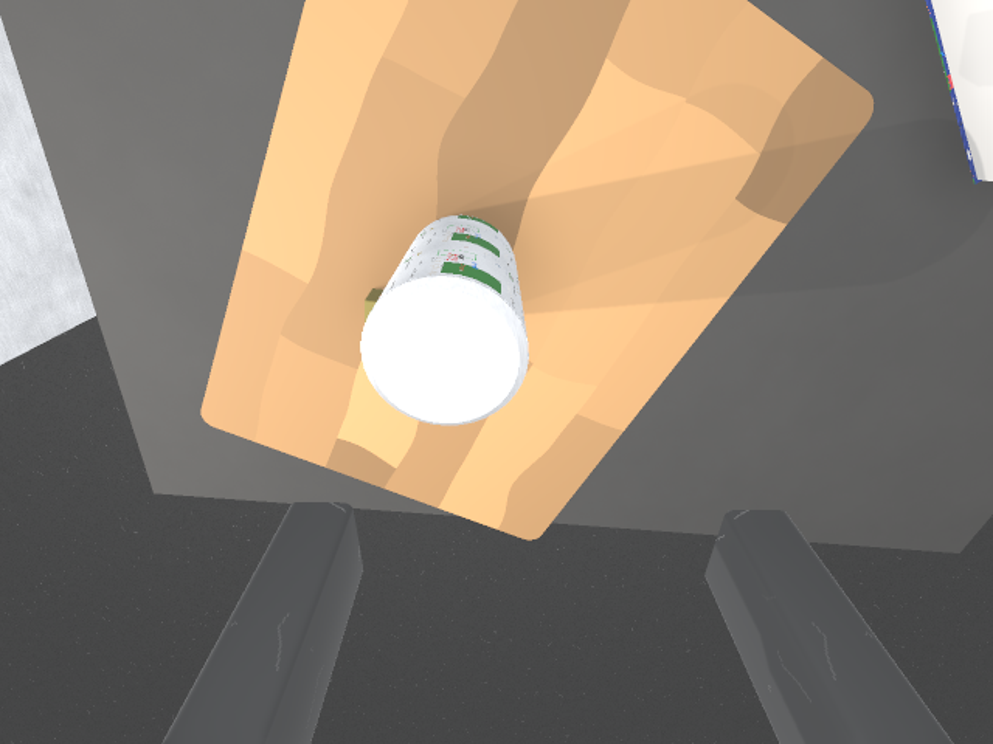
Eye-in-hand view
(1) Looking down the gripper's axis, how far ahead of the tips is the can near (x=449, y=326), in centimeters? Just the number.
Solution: 8.5
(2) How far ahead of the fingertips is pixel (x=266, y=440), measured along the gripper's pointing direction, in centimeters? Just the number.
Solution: 20.7
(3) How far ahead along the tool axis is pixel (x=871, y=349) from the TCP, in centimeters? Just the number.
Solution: 21.2
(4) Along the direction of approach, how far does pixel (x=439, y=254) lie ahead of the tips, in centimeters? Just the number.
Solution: 11.8
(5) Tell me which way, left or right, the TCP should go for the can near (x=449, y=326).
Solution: left
